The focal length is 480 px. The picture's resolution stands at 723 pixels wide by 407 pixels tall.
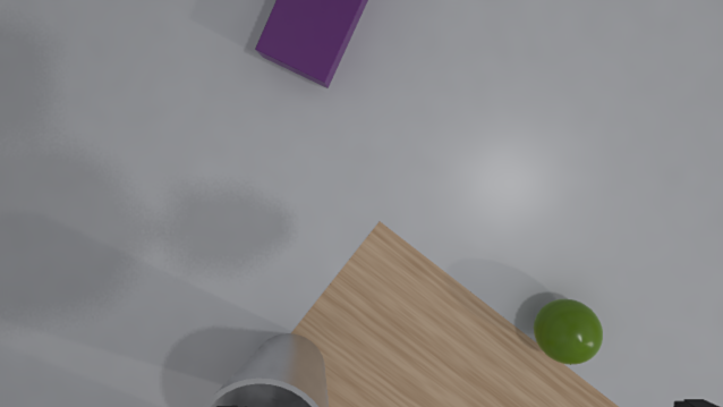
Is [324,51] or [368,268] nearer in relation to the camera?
[324,51]

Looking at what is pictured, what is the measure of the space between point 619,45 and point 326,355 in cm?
29.5

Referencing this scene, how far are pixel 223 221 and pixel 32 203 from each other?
13.5cm

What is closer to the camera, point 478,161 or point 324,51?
point 324,51

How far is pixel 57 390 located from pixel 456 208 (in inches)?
12.53

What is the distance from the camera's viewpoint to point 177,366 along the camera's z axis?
13.58 inches

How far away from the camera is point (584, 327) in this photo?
0.299m

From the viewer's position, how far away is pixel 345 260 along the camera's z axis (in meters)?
0.337

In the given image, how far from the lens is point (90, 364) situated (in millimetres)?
345

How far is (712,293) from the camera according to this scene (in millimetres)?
338

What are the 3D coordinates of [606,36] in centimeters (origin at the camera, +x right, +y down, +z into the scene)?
(16.5, -11.2, 32.1)

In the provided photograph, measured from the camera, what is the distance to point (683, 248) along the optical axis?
33.5cm

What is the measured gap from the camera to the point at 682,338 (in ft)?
1.121

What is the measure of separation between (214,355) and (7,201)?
0.594 feet

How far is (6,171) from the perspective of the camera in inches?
13.04

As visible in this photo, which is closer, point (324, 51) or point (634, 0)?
point (324, 51)

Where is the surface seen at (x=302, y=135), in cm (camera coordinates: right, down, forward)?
(-4.1, -4.7, 32.8)
